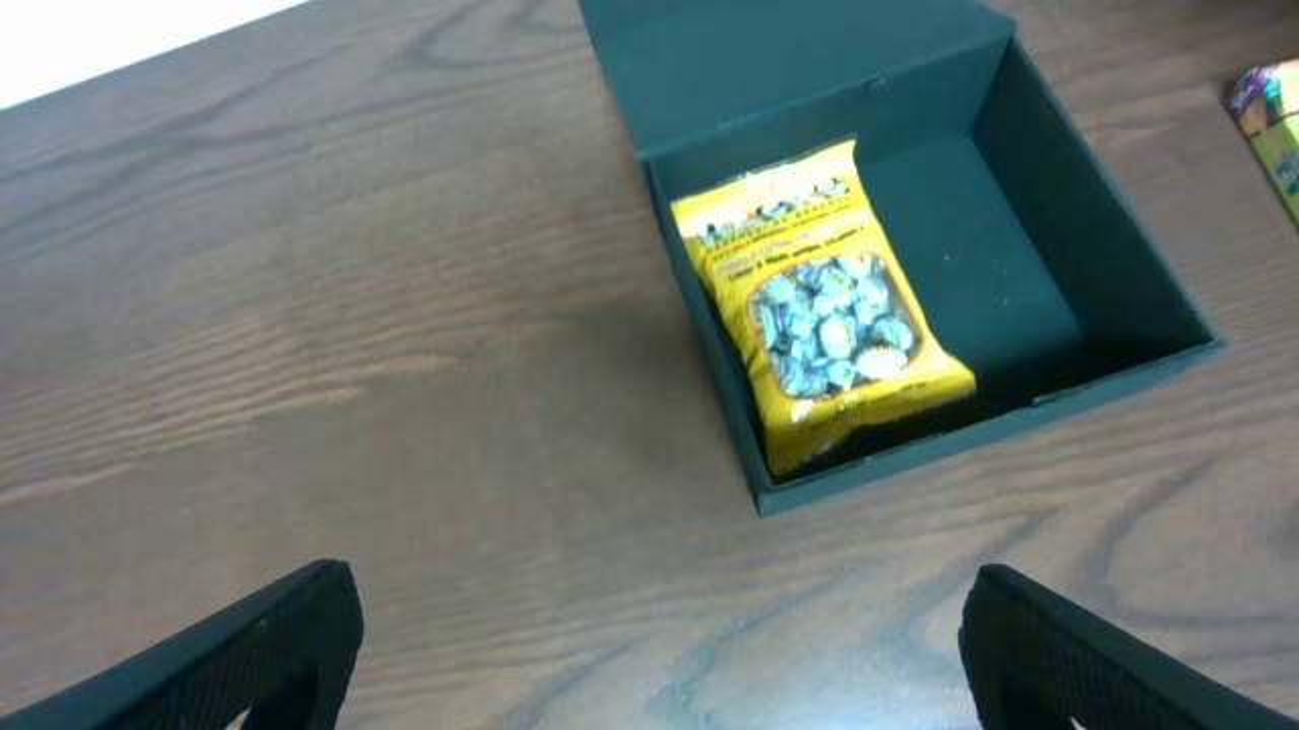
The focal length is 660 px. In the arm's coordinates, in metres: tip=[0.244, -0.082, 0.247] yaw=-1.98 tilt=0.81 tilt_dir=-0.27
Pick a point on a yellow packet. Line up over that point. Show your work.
Yellow packet: pixel (849, 366)
Spot straight below the gripper: (721, 603)
Offset right in the image ≈ 0.069 m
Offset up in the image ≈ 0.115 m
Image right, in the arm's axes = (cos(yaw), sin(yaw)) = (cos(-1.98), sin(-1.98)) = (-0.398, -0.917)
Image up, in the arm's axes = (-sin(yaw), cos(yaw)) = (0.917, -0.398)
Move = offset right × image right + offset up × image up = 0.069 × (-0.398, -0.917) + 0.115 × (0.917, -0.398) = (0.078, -0.109) m
Goal = tip + move = (0.244, -0.082) + (0.078, -0.109) = (0.322, -0.191) m
Length of the move = √(0.078² + (-0.109)²) = 0.134 m
Lined up before the move (within 0.02 m)? 0.134 ≥ 0.02, so no
